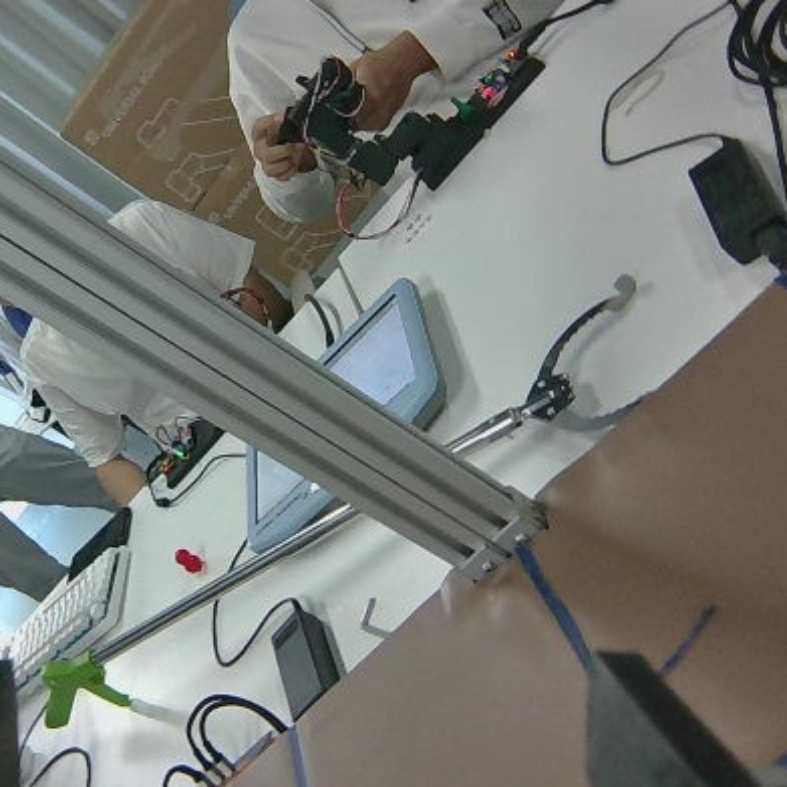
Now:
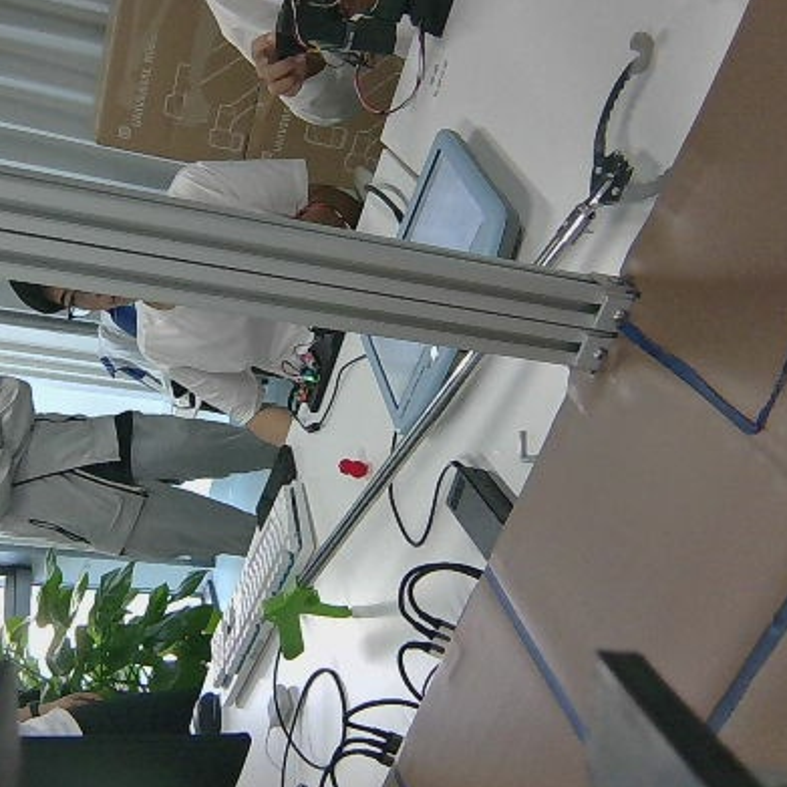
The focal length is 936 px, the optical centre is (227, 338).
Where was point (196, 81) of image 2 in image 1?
[178, 120]
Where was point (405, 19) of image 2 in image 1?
[408, 159]
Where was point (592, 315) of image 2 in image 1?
[496, 527]
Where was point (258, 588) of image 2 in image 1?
[44, 639]
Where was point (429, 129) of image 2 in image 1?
[391, 271]
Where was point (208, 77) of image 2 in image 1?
[191, 122]
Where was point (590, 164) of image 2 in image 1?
[535, 374]
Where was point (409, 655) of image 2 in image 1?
[177, 778]
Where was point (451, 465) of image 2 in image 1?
[289, 601]
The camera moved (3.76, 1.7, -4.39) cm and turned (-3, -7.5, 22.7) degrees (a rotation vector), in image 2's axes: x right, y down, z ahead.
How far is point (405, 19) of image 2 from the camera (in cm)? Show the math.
In image 1: (408, 159)
Lens distortion: small
Without the rotation = (408, 159) rotated by (3, 7.5, -22.7) degrees = (441, 19)
Disparity in x = 441 - 405 = 36 px
Pixels from centre = 441 - 227 = 214 px
Depth = (focal length · move right - pixels from centre · move ahead) / disparity = (936 · 3.76 - 214 · (-4.39)) / 36 = (3519.36 - (-939.46)) / 36 = 4458.82 / 36 = 123.9 cm
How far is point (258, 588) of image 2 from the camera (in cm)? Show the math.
In image 1: (44, 639)
Lens distortion: small
Without the rotation = (44, 639) rotated by (3, 7.5, -22.7) degrees = (284, 607)
Disparity in x = 284 - 258 = 26 px
Pixels from centre = 284 - 227 = 57 px
Depth = (focal length · move right - pixels from centre · move ahead) / disparity = (936 · 3.76 - 57 · (-4.39)) / 26 = (3519.36 - (-250.23)) / 26 = 3769.59 / 26 = 145.0 cm
